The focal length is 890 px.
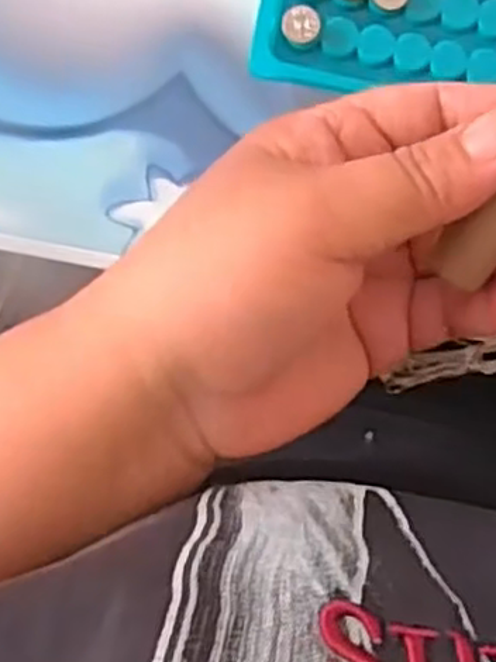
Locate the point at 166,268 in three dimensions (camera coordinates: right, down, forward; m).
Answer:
(-0.019, -0.015, 0.212)

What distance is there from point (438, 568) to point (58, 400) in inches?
3.88

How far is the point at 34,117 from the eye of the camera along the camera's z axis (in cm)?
29.1

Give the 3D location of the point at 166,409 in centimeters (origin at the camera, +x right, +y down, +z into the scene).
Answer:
(-1.9, 1.8, 21.6)

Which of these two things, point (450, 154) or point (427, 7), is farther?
point (427, 7)

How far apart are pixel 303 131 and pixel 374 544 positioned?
0.344ft

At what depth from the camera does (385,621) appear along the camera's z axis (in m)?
0.196

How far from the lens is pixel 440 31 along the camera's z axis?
269 mm

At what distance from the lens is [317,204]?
20.1cm

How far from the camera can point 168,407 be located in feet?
0.710

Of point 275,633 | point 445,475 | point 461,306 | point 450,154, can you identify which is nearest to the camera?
point 275,633

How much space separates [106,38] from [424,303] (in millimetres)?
136

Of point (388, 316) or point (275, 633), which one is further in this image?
point (388, 316)

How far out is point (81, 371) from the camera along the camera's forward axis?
0.211 m

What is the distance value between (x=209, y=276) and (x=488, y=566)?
96mm

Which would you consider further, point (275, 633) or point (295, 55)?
point (295, 55)

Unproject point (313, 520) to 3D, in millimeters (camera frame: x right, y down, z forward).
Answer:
(16, 45, 219)

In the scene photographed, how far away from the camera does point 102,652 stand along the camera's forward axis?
7.02 inches

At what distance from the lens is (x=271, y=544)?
0.677ft

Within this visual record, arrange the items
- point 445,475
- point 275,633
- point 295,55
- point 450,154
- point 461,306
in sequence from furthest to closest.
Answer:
point 445,475 > point 295,55 > point 461,306 > point 450,154 > point 275,633

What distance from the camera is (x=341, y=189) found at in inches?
7.98

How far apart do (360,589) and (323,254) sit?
74mm

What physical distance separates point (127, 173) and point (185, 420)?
106 millimetres
